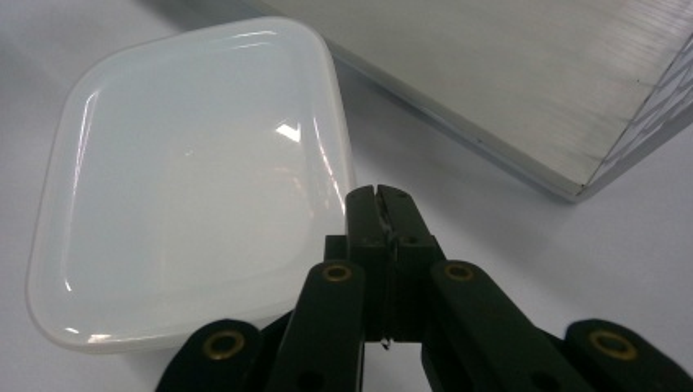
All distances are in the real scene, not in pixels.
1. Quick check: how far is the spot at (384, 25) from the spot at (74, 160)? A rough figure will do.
169 mm
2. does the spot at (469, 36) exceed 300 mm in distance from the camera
no
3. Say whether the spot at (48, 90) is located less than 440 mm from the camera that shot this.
yes
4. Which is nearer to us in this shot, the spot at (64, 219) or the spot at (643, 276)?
the spot at (64, 219)
